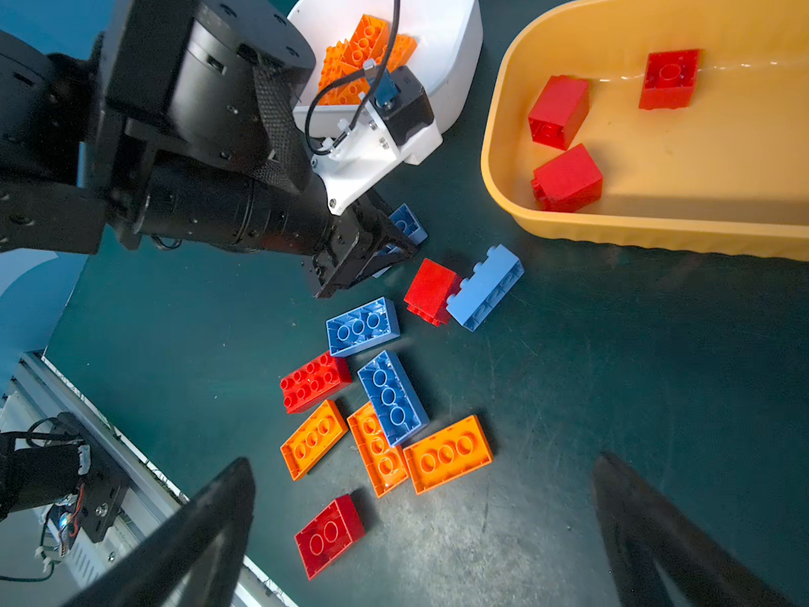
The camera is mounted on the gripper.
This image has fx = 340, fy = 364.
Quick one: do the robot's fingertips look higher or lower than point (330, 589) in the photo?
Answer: Higher
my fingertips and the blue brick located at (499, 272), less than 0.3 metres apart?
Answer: Yes
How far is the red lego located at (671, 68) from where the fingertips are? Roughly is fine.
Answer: 0.33 metres
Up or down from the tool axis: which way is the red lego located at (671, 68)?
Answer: Up
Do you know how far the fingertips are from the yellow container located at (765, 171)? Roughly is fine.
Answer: 0.31 metres
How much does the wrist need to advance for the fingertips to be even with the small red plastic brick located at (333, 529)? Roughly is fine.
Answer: 0.10 metres
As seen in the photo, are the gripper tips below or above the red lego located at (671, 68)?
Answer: Below
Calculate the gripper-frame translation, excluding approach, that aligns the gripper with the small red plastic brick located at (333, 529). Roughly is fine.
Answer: 0.06 metres left, 0.20 metres down
